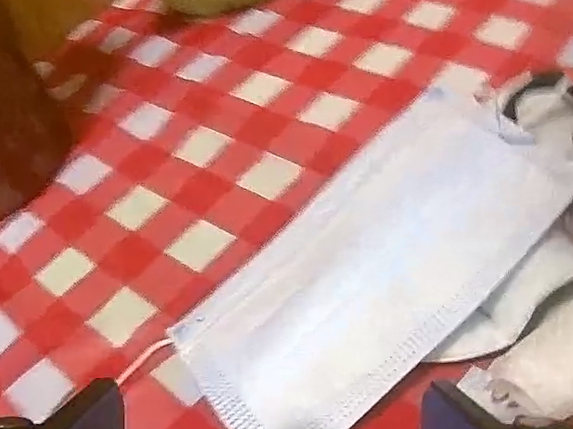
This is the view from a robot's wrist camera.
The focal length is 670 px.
Relative to the camera, what is the 3D location of the light blue face mask? Give three values in centimeters along the axes x forward, y right, z down.
Answer:
[24.8, 4.9, 0.6]
